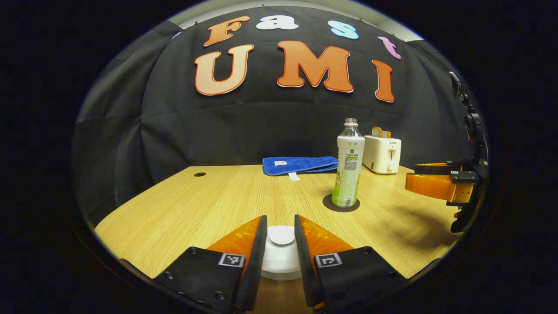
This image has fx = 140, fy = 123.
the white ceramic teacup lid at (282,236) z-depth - 10.5 cm
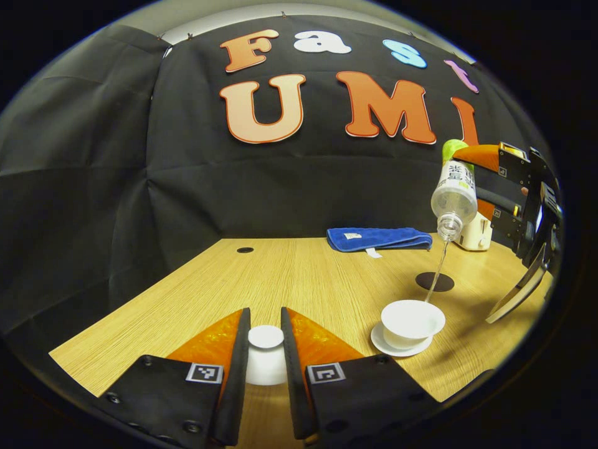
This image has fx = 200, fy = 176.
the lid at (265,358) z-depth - 8.7 cm
